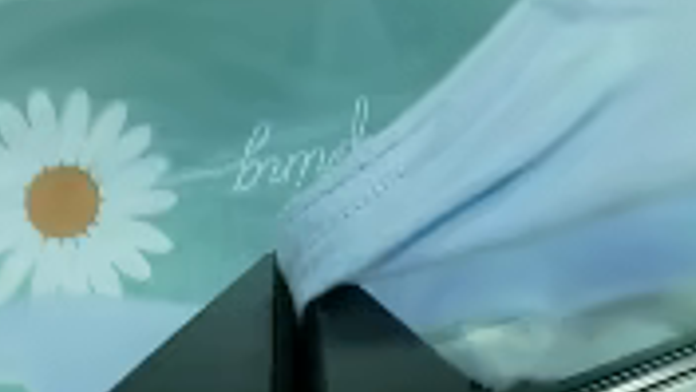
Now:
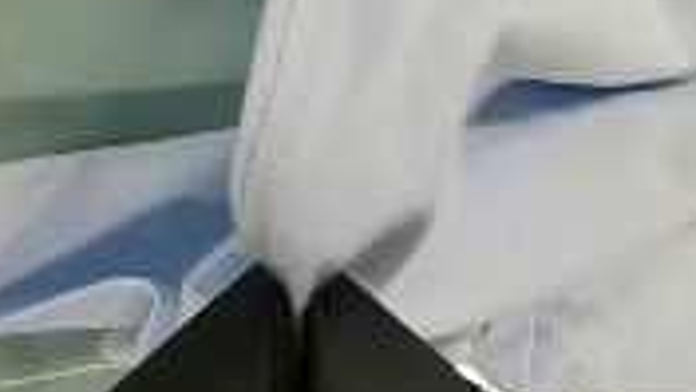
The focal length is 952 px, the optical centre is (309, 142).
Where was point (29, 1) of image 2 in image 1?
out of view
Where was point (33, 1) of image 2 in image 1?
out of view
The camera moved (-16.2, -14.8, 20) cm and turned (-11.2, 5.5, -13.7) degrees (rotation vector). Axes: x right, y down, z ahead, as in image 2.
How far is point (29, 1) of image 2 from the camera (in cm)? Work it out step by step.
Same point in image 1: out of view, so can't triangulate
Estimated depth ~ 21.5 cm
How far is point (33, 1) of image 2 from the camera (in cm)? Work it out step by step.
Same point in image 1: out of view, so can't triangulate
Estimated depth ~ 21.5 cm
